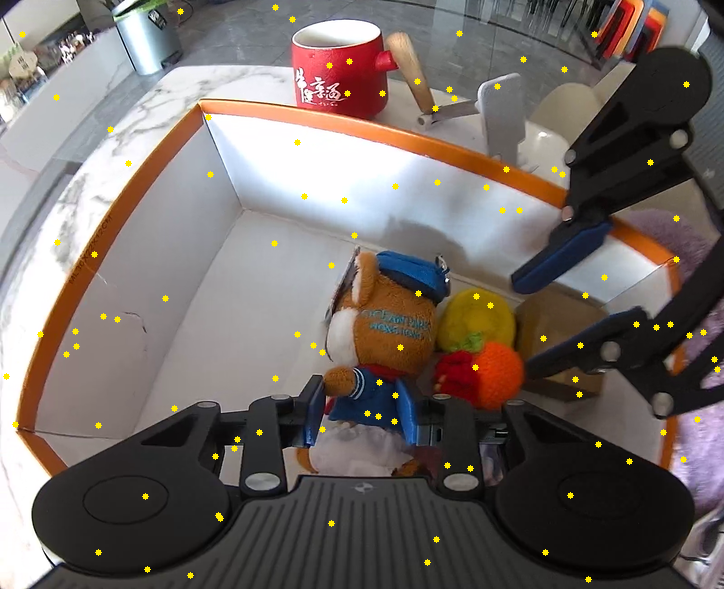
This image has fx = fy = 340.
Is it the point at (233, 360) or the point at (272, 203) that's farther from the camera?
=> the point at (272, 203)
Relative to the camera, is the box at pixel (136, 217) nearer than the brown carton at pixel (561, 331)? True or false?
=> true
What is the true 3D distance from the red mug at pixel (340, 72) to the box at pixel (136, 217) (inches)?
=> 7.7 in
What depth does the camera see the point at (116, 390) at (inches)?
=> 6.2 in
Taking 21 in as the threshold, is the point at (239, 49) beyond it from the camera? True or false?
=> true
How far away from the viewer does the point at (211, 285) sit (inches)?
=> 8.2 in
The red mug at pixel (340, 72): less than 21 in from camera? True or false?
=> true
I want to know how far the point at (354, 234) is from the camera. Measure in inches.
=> 8.9 in
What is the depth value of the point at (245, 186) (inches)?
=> 8.4 in
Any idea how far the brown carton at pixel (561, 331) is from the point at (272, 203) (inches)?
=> 8.3 in
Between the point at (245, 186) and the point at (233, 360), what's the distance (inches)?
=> 4.6 in
